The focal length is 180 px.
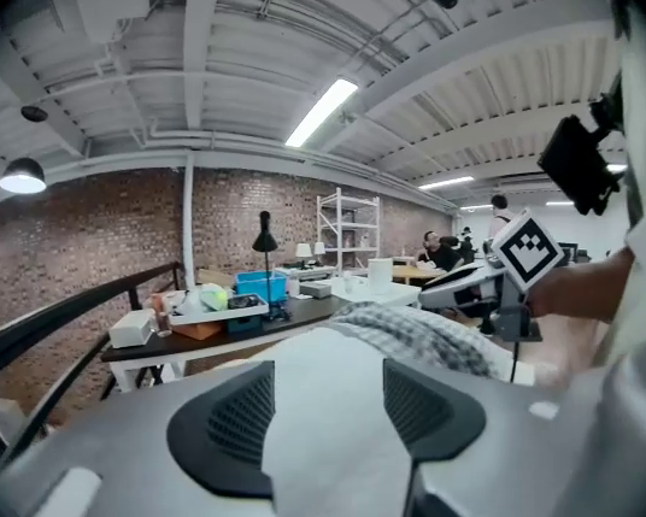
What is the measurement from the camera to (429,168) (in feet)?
12.907

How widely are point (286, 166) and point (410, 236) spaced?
3791 millimetres

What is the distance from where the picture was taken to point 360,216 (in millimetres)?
3938

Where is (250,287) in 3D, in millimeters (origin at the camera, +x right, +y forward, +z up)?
(-421, 1003, -163)

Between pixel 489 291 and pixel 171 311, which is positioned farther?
pixel 171 311

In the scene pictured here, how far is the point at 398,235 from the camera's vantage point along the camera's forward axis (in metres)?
4.629

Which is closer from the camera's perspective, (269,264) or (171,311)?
(171,311)

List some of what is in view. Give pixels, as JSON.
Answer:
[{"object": "pillow", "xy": [332, 354]}]

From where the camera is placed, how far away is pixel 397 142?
9.816 ft

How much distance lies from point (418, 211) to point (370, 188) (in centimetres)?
215.7

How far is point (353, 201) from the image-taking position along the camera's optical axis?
312.7 centimetres

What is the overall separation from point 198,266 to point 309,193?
224.3 cm

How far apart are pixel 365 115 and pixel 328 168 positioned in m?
1.627

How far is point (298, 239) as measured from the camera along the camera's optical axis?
3206mm

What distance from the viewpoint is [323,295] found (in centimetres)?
113.5

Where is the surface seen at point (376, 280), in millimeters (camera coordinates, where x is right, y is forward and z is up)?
(347, 1144, -138)

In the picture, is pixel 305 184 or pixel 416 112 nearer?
pixel 416 112

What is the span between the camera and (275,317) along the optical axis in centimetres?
80.5
